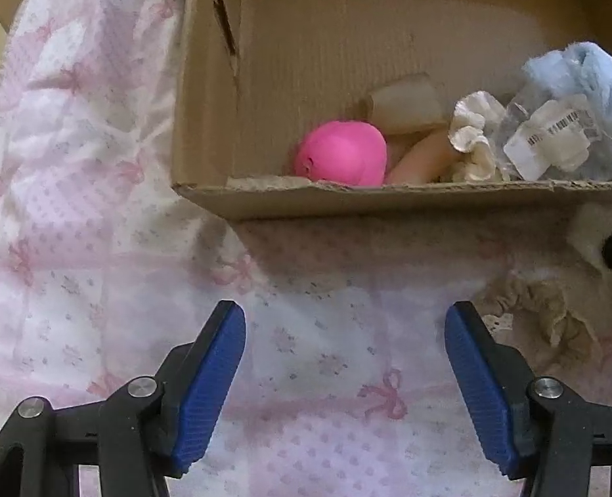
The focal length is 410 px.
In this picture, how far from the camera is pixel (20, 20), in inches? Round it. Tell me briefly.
The distance between the lens and pixel (20, 20) is 10 in.
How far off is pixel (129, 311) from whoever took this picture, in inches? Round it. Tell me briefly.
The z-distance from the camera to pixel (129, 311) is 7 in.
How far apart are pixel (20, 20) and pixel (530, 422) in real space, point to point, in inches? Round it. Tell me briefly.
The direct distance between pixel (20, 20) and pixel (530, 422) works out to 17 in.
